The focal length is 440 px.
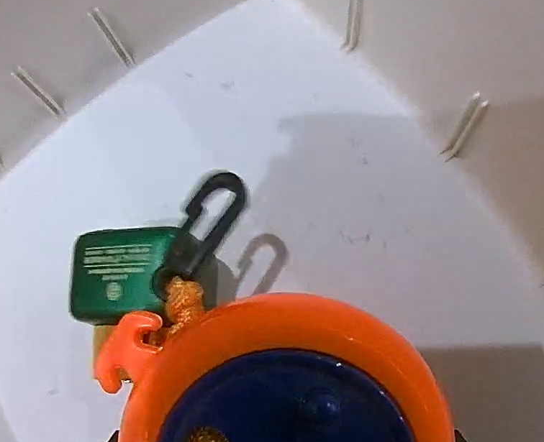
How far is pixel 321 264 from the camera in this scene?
0.145 m

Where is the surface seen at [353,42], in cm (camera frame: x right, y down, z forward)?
(3.1, -7.3, 16.6)

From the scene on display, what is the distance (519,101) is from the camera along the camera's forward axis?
10.7 centimetres

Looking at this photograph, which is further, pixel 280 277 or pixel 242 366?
pixel 280 277

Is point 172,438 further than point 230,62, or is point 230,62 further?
point 230,62

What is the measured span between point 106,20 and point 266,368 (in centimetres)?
14.5

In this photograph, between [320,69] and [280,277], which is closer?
[280,277]

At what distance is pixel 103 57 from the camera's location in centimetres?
16.6

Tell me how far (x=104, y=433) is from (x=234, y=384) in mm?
89

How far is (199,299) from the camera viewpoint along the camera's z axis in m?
0.109

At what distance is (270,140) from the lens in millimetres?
162

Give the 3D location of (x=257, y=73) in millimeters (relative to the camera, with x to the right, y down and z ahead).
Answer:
(-6, -60, 172)

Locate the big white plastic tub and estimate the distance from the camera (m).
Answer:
(532, 76), 0.097 m

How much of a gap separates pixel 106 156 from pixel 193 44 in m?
0.061

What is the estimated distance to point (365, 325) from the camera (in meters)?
0.083

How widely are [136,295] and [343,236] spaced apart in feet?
0.233

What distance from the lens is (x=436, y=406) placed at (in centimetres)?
7.8

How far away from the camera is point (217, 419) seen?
77 mm
